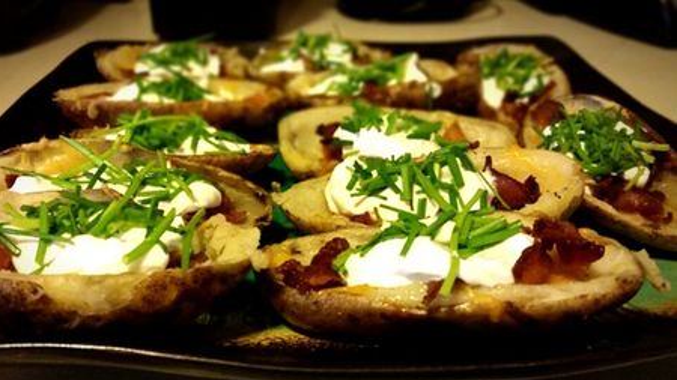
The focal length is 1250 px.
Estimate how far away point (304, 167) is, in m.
0.434
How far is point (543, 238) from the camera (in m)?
0.340
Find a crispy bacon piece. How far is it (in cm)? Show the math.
Location: (555, 253)
Endpoints: (513, 268), (601, 245)
Size in the image = √((601 − 513)² + (268 − 245)²) = 91 px
Actual size ≈ 2.4 cm
Distance from the camera = focal length × actual size ÷ size in the image = 1250 × 2.4 ÷ 91 = 33.0 cm
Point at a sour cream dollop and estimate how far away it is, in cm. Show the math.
Location: (434, 263)
Endpoints: (346, 268), (531, 244)
Size in the image = √((531 − 346)² + (268 − 244)²) = 187 px
Actual size ≈ 5.0 cm
Distance from the camera = focal length × actual size ÷ size in the image = 1250 × 5.0 ÷ 187 = 33.4 cm
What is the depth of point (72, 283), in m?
0.325
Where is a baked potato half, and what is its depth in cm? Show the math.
Location: (425, 295)
Endpoints: (265, 289), (635, 292)
Size in the image = √((635 − 265)² + (292 − 289)²) = 370 px
Actual size ≈ 9.7 cm
Distance from the camera = focal length × actual size ÷ size in the image = 1250 × 9.7 ÷ 370 = 32.8 cm
